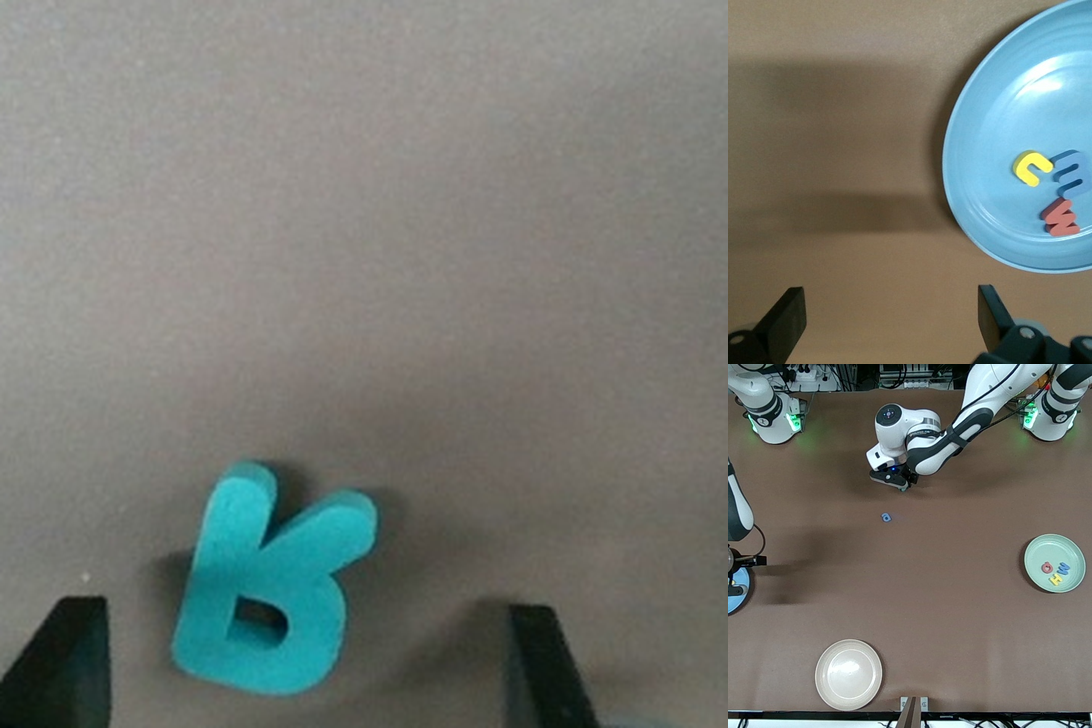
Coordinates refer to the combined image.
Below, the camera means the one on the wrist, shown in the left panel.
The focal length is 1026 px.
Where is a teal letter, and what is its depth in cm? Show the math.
Position in the image: (275, 581)
Endpoints: (191, 561), (343, 603)
Span in pixels = √((343 − 191)² + (603 − 561)²) = 158 px
Real span ≈ 2.4 cm
Distance from the camera = focal length × real span ÷ span in pixels = 1026 × 2.4 ÷ 158 = 15.6 cm
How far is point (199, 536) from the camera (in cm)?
16.2
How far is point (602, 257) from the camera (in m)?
0.151
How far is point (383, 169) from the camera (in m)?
0.150
